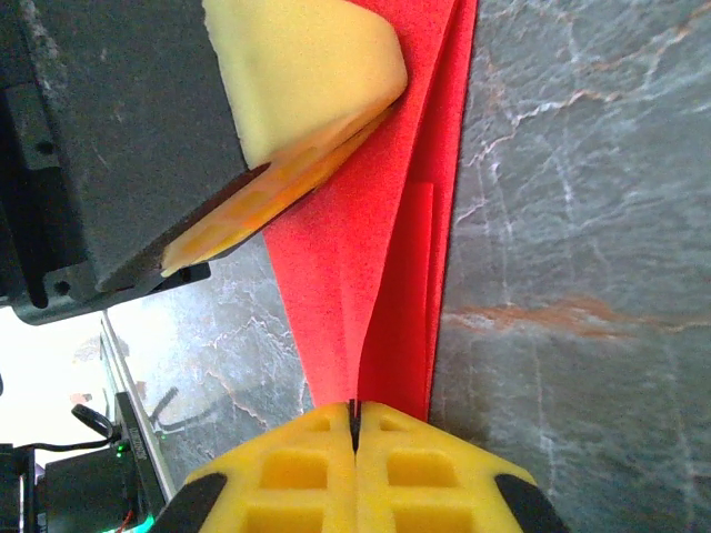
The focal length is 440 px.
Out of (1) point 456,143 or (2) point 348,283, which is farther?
(2) point 348,283

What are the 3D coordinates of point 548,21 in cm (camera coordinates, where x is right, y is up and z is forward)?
(2.9, 3.7, 6.6)

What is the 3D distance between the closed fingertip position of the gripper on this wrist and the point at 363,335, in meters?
0.019

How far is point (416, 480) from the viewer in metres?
0.073

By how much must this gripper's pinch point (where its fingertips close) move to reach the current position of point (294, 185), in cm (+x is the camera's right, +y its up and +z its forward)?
(-1.5, 5.2, 0.3)

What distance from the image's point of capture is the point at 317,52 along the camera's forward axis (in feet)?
0.246

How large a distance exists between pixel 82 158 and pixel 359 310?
2.39 inches

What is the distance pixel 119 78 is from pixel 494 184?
65mm

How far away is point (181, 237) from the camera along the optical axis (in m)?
0.079

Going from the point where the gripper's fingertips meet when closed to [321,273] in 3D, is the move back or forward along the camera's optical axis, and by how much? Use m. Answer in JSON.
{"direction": "forward", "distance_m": 0.022}

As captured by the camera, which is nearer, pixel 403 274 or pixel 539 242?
pixel 539 242

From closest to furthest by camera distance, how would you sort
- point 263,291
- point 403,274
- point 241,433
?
point 403,274, point 263,291, point 241,433

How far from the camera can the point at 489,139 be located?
0.075m

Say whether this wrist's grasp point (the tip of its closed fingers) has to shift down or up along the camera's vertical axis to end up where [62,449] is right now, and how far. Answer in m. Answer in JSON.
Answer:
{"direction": "down", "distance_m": 0.115}

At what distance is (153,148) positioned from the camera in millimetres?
71

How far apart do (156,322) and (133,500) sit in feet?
0.492

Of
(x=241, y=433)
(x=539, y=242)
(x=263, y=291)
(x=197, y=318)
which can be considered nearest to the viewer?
(x=539, y=242)

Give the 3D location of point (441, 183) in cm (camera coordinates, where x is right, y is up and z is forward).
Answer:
(1.5, 1.5, 8.2)

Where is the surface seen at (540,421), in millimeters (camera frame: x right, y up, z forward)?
(29, -25, 69)

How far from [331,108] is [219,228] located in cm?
3.4

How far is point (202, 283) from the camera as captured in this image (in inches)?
8.36

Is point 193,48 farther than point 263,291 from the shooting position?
No

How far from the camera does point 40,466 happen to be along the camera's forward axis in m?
0.328

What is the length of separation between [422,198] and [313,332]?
5.4 centimetres

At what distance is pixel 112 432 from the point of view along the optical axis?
379 mm

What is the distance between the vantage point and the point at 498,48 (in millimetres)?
73

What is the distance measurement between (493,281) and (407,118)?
0.036m
